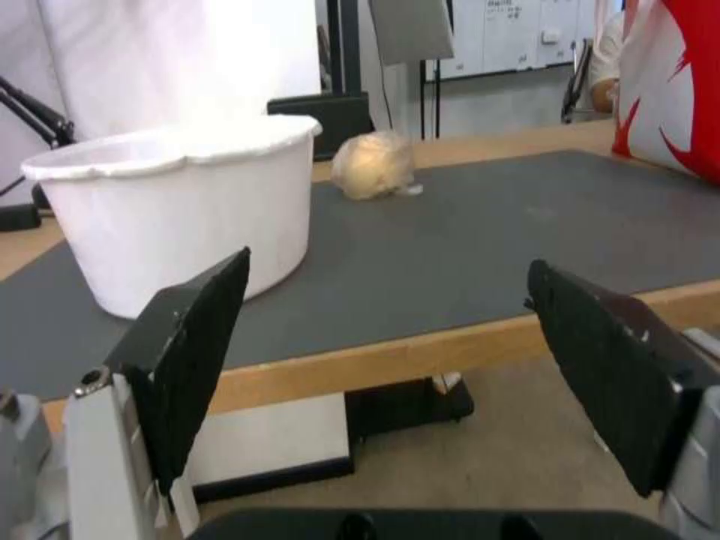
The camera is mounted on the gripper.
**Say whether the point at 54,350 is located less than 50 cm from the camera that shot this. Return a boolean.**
true

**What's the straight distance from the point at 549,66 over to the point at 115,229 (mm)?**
3441 mm

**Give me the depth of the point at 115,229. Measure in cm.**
25.2 cm

